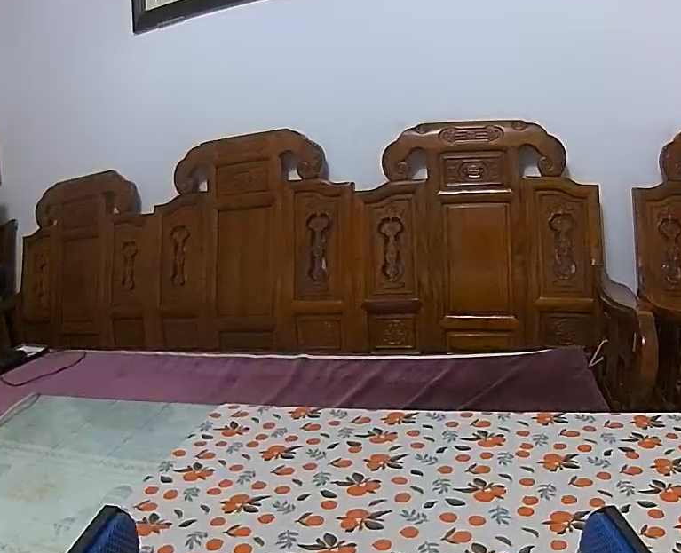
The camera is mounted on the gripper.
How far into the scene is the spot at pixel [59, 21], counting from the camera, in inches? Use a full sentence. In this image, the depth of the spot at pixel [59, 21] is roughly 73.4 in.
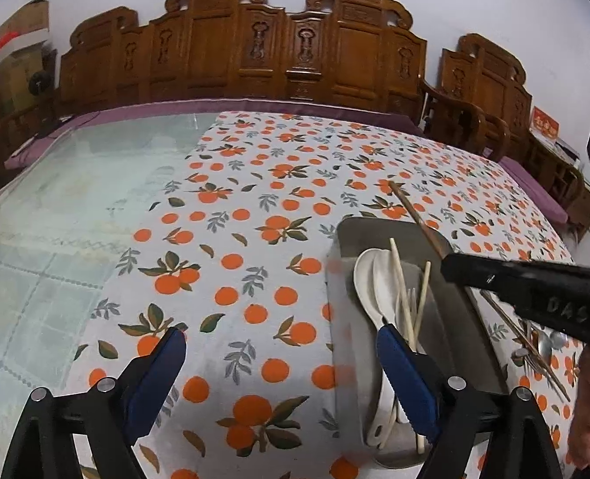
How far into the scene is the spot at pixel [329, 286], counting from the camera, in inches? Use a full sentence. In this image, the depth of the spot at pixel [329, 286] is roughly 9.5 in.
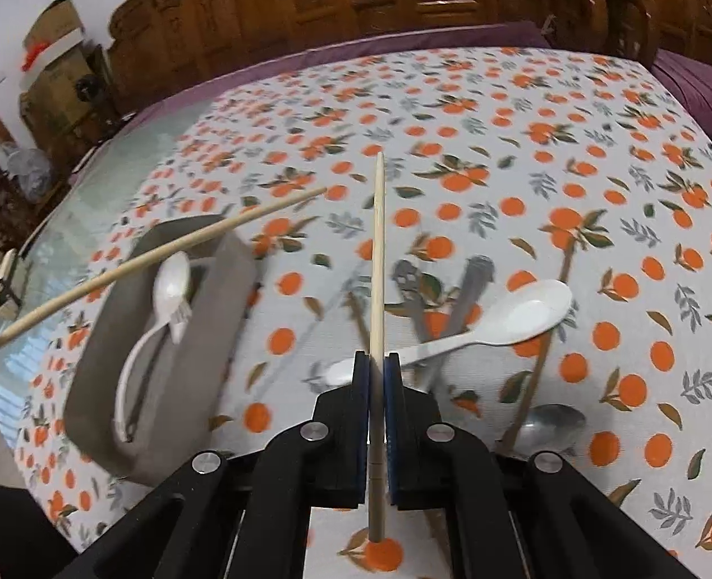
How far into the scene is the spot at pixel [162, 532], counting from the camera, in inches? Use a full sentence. In this image, the depth of the spot at pixel [162, 532] is roughly 1.9 in.
